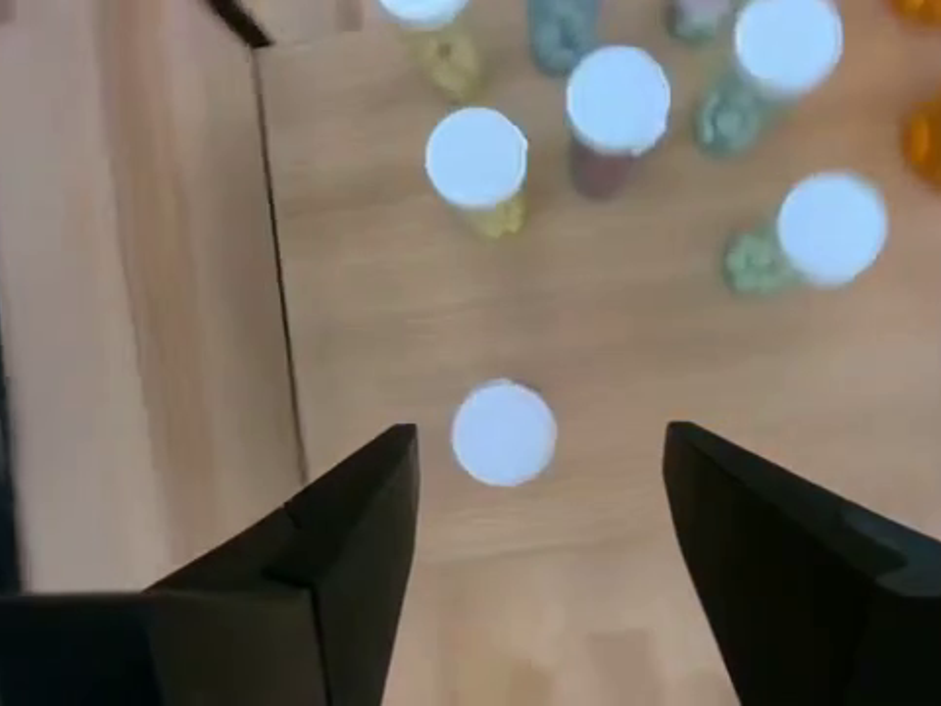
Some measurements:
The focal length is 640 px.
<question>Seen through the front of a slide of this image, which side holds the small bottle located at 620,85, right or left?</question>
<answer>Right.</answer>
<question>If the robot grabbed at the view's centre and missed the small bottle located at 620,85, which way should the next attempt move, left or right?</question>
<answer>Right.</answer>
